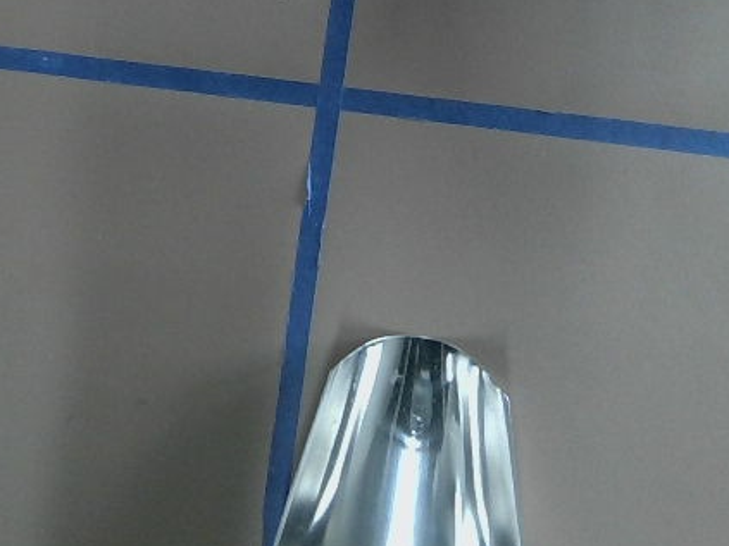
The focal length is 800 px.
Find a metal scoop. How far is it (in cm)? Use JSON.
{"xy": [402, 477], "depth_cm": 31.1}
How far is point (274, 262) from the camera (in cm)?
33.4
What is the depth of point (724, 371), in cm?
32.1
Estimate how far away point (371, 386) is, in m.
0.321
